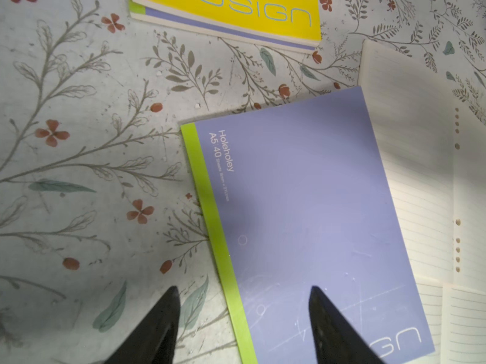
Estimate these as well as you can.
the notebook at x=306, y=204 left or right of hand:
right
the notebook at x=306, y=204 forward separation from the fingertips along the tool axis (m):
0.077
